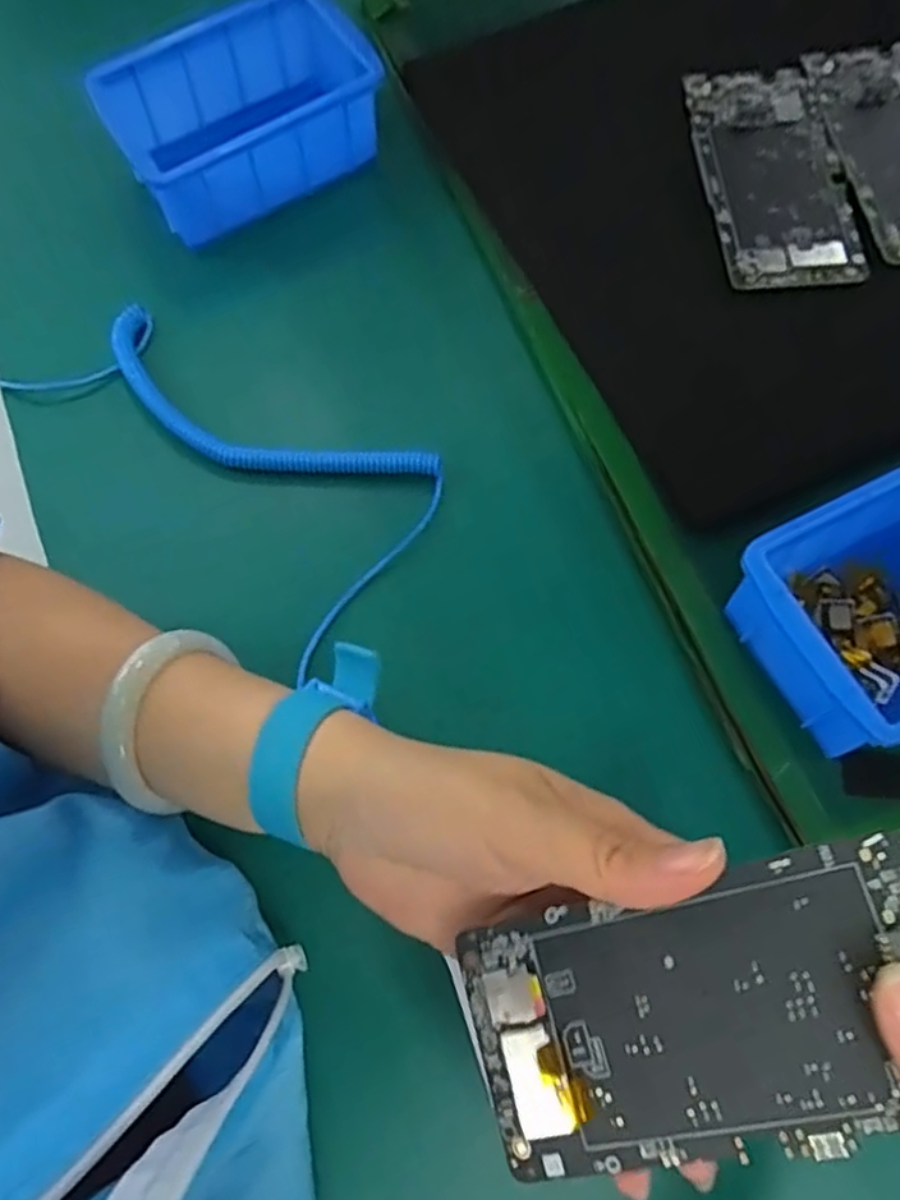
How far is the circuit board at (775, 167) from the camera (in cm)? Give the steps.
Endpoints: (744, 72), (802, 287)
Real span ≈ 12.3 cm
Span in pixels = √((802 − 744)² + (287 − 72)²) = 223 px
Focal length ≈ 800 px
Depth = focal length × real span / span in pixels = 800 × 12.3 / 223 = 44.1 cm
